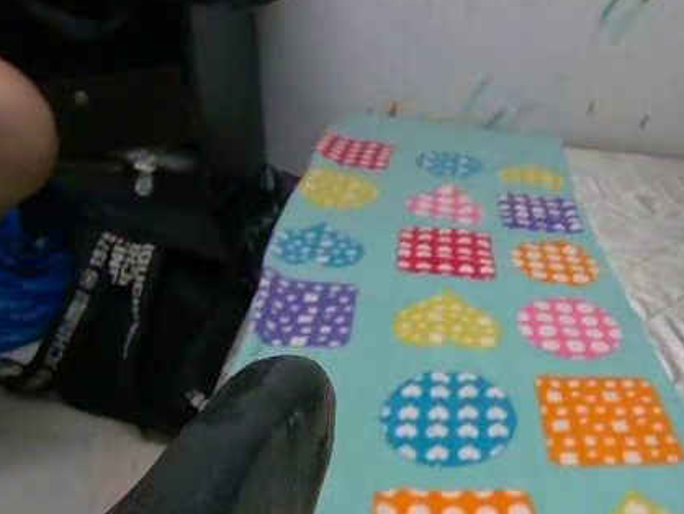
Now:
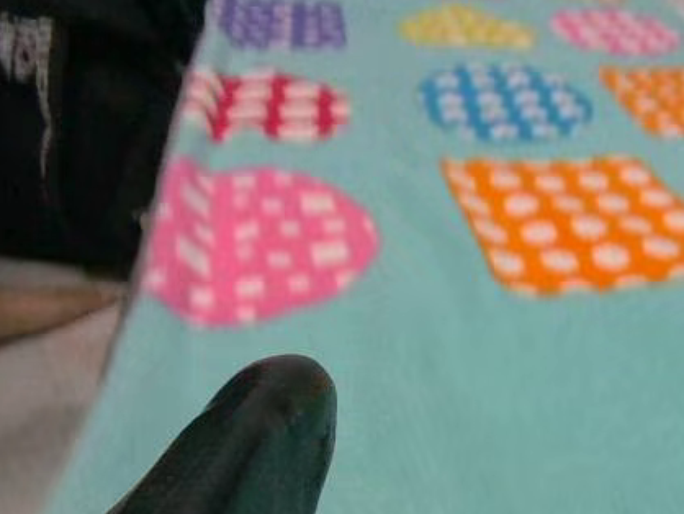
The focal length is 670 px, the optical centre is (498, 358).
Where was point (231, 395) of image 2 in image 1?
on the gripper
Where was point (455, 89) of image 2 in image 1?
[416, 401]
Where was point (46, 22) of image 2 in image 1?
[149, 248]
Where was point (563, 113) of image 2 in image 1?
[490, 433]
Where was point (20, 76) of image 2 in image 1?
[122, 285]
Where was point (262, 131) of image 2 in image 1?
hidden
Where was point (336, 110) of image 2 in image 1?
hidden
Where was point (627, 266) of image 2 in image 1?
out of view
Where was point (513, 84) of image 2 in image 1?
[461, 397]
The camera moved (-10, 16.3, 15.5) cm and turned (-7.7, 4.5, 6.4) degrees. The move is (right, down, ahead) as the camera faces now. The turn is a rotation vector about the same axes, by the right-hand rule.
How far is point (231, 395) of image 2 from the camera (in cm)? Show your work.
Match in image 1: it moves with the camera, so can't triangulate
Depth by eye: about 8.4 cm
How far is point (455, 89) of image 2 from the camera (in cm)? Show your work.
Match in image 1: (416, 401)
Lens distortion: small
With the camera's turn undone = (416, 401) rotated by (7.7, -4.5, -6.4) degrees = (362, 323)
Parallax in y = 323 - 89 = 234 px
Pixels from centre = 323 - 358 = -35 px
Depth = (focal length * move down - pixels from centre * move ahead) / parallax = (670 * 16.3 - (-35) * 15.5) / 234 = (10921 - (-542.5)) / 234 = 11463.5 / 234 = 49.0 cm
